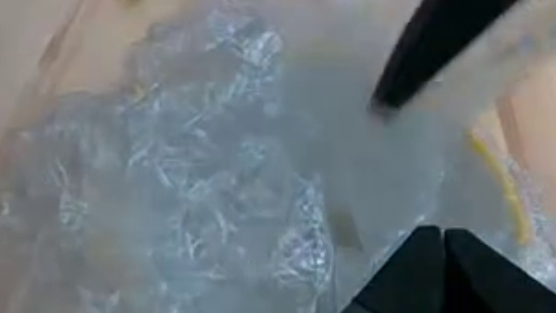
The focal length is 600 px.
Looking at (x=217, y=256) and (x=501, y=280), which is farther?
(x=217, y=256)

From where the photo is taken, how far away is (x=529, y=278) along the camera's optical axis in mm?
77

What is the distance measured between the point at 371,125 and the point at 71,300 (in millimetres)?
154

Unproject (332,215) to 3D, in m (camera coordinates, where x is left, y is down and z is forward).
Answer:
(-0.024, 0.025, 0.254)

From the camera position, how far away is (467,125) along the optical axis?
0.31m

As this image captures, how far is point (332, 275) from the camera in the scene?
0.766ft

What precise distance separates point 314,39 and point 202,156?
10.8 cm

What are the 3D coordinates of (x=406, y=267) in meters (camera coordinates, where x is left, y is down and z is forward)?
(-0.018, 0.016, 0.083)

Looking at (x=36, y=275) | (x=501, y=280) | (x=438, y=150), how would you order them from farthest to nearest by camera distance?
(x=438, y=150) > (x=36, y=275) > (x=501, y=280)

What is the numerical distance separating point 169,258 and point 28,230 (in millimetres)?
47

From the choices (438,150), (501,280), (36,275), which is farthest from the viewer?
(438,150)

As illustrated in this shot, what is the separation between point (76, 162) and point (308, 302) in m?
0.10

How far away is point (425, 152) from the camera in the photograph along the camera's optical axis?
289 mm

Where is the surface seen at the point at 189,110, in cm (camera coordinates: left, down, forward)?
(3.7, -2.0, 27.4)

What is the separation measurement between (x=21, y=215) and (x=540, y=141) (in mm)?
244

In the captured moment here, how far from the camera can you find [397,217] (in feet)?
0.86

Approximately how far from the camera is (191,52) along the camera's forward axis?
30.1 centimetres

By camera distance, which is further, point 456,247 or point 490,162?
point 490,162

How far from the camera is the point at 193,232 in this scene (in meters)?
0.24

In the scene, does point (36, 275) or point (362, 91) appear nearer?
point (36, 275)

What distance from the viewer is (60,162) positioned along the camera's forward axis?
243mm

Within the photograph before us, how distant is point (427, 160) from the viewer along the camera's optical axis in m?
0.29

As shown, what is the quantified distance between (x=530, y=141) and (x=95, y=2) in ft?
0.76
